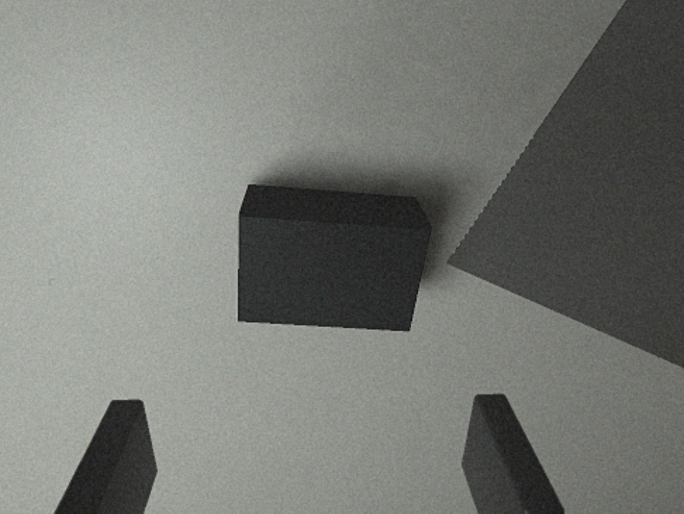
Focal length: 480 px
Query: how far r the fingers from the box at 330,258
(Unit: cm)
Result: That's about 7.6cm.
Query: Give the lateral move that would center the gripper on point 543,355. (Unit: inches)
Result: Maybe 4.4in to the right.
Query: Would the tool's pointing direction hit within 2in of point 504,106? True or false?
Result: False
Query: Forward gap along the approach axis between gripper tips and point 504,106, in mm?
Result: Point 504,106: 104mm.
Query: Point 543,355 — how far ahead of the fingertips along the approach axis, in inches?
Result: 4.2in more.
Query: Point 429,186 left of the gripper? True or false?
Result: False
